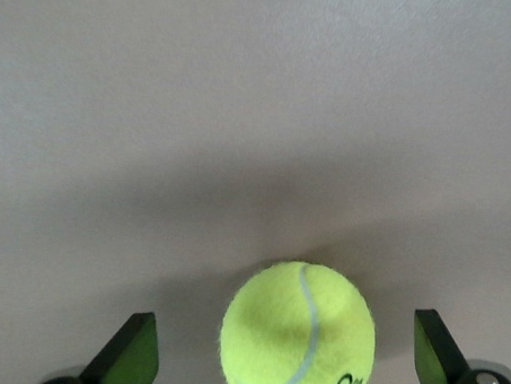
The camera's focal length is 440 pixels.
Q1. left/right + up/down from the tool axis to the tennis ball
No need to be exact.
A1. right 5 mm, then down 2 mm

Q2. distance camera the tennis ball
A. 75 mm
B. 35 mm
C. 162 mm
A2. C.

